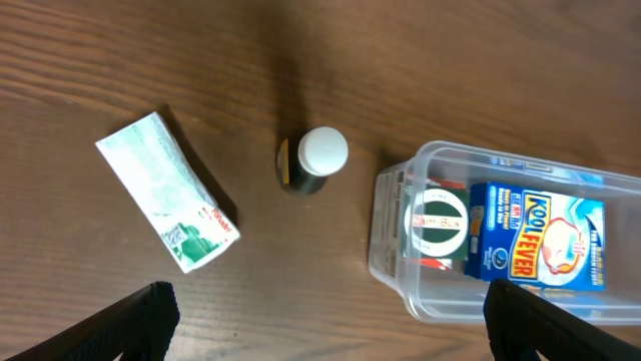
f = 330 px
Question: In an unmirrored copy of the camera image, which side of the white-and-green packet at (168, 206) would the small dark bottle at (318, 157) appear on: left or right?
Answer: right

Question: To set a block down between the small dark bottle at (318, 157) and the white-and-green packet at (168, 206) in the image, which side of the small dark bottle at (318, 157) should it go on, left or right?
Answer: left

